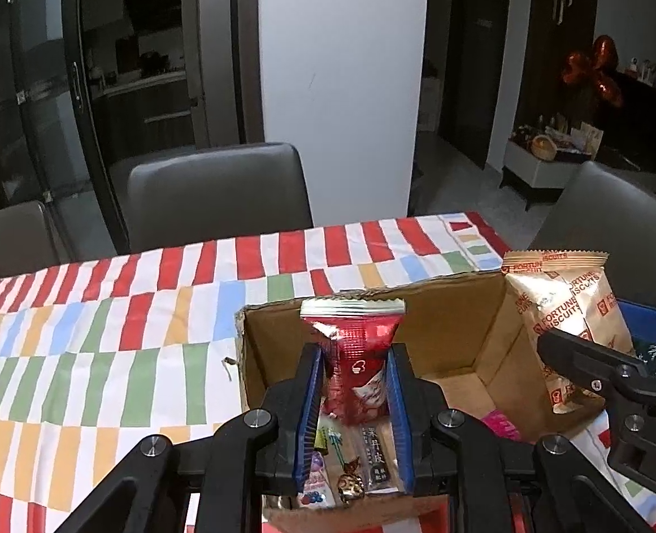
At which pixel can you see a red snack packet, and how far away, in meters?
[358,362], 0.111 meters

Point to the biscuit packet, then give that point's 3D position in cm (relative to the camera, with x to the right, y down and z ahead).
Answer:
(567,316), at (10.4, 2.2, 12.5)

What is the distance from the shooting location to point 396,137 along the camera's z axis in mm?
1303

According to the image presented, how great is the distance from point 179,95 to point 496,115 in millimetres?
2718

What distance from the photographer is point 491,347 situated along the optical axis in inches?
12.52

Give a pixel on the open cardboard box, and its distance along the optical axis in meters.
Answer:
(448,326), 0.299 meters

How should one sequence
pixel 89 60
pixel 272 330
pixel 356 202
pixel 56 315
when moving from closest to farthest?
pixel 272 330, pixel 56 315, pixel 356 202, pixel 89 60

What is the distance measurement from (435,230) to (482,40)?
8.746ft

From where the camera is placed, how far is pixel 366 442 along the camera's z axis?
0.943ft

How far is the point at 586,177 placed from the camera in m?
0.616

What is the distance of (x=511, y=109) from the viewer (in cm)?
208.4

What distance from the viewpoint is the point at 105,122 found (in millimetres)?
2630

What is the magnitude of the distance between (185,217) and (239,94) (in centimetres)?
71.0

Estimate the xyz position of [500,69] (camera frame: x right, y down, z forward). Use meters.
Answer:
(1.286, -1.510, 2.093)

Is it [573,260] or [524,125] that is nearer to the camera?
[573,260]

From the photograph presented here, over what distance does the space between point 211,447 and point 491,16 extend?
10.118 feet

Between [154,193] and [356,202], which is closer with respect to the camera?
[154,193]

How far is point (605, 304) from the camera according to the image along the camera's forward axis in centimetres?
12.0

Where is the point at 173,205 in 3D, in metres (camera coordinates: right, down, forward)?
(-0.309, -0.120, 0.636)

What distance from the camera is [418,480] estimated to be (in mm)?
61
